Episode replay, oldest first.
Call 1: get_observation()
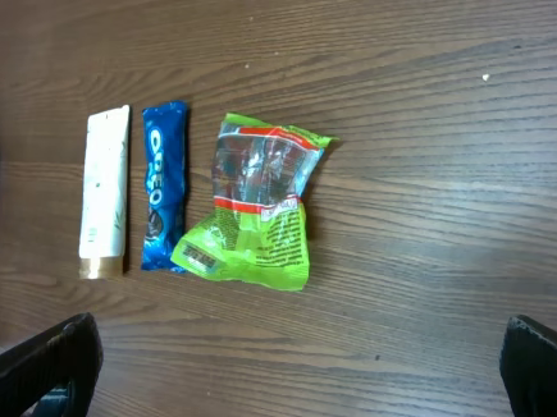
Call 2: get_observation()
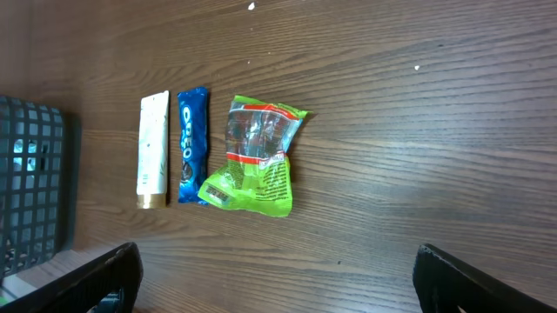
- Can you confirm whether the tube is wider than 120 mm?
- nope
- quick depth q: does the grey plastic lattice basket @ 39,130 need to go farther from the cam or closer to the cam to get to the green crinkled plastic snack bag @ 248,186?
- closer
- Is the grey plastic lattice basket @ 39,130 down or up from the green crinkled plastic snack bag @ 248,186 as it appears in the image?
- up
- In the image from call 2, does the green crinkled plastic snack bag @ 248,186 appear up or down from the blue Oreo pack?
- down
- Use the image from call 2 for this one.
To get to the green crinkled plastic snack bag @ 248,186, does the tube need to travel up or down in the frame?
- down
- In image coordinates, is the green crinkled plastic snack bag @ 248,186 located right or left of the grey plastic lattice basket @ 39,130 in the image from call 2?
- right
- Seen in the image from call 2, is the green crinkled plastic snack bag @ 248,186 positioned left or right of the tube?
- right
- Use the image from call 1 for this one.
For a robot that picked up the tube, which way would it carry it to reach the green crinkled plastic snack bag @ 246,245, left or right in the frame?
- right
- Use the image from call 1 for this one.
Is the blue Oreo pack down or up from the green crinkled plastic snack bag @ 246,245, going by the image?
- up
